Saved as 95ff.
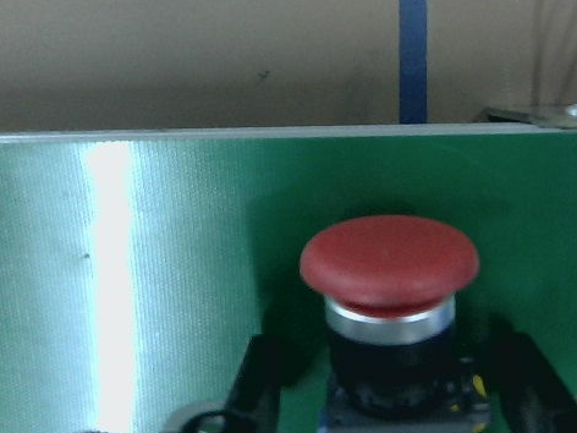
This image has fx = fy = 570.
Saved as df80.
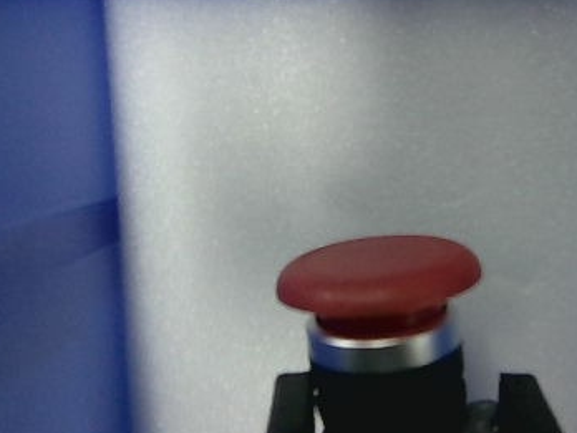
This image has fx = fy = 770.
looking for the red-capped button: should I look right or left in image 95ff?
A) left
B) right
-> B
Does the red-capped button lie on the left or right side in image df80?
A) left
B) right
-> B
